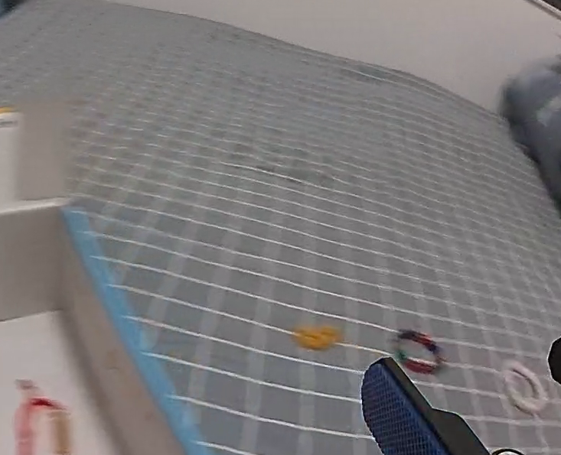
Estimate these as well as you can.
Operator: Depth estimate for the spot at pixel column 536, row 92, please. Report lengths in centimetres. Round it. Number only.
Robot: 113
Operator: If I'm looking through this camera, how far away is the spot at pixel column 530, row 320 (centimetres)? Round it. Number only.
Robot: 62
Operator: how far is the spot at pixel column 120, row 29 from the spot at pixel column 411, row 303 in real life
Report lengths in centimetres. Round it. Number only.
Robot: 93
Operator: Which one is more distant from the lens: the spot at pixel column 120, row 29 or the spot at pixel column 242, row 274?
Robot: spot at pixel column 120, row 29
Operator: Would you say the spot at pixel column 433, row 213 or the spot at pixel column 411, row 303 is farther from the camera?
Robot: spot at pixel column 433, row 213
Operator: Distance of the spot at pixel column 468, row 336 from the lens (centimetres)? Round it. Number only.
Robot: 55
